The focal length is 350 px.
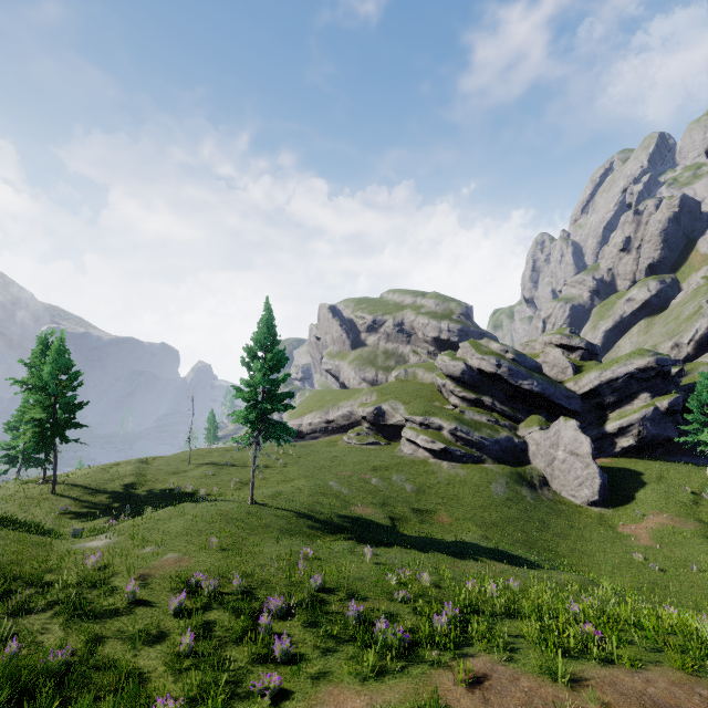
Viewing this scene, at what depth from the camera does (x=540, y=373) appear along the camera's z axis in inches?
1898

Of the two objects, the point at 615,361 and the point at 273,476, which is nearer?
the point at 273,476

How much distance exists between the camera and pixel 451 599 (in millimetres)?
14867

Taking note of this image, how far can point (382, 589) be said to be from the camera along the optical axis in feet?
52.1

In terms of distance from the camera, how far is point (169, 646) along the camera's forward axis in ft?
37.6

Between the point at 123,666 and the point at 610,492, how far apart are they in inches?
1739

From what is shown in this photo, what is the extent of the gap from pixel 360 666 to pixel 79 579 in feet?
42.2

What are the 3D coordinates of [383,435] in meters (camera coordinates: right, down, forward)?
(4.43, 12.29, 53.50)

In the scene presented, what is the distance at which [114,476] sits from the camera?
34125mm

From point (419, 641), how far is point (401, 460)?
30.7 m

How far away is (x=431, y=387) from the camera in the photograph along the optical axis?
190 feet

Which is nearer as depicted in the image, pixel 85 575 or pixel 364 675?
pixel 364 675

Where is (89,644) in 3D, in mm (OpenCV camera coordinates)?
(-8075, 8850, 10789)

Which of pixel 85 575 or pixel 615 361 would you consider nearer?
pixel 85 575

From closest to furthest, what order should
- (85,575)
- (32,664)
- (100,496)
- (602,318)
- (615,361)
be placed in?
1. (32,664)
2. (85,575)
3. (100,496)
4. (615,361)
5. (602,318)

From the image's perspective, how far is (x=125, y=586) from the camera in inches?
569

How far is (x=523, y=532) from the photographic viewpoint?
3064 centimetres

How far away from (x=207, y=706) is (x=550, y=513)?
34817 mm

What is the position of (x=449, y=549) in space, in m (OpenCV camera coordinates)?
(6.39, 13.03, 23.62)

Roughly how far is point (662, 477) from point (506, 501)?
18.4 m

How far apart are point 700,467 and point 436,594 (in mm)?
40070

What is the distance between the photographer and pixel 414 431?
147 feet

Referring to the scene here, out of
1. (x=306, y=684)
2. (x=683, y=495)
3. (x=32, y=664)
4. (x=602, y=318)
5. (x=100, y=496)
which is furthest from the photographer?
(x=602, y=318)
